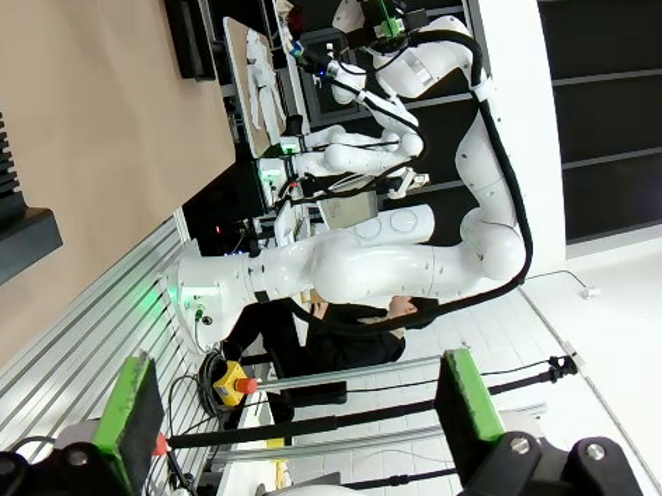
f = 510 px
The surface at 606,343 appears at a camera distance of 3.717 m.
The surface at 659,321 appears at a camera distance of 3.726 m.
The surface at 553,149 appears at a camera distance of 4.753 m.
The surface at 75,52 appears at a camera distance of 0.479 m.
The surface at 195,60 appears at a camera distance of 0.931 m.
